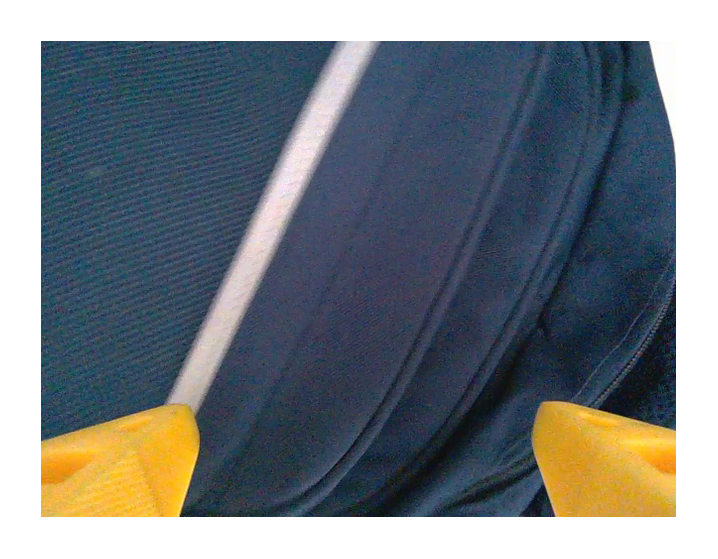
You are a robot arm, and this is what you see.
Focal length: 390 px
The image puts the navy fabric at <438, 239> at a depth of 12.5 centimetres.
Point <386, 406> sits 12.6 centimetres from the camera.
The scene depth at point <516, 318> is 13.6 centimetres.
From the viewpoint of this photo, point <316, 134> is 11.4 centimetres away.
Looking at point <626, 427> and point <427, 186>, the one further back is point <427, 186>.
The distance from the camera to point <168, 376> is 10.8 centimetres.
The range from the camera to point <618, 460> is 6.5 centimetres.
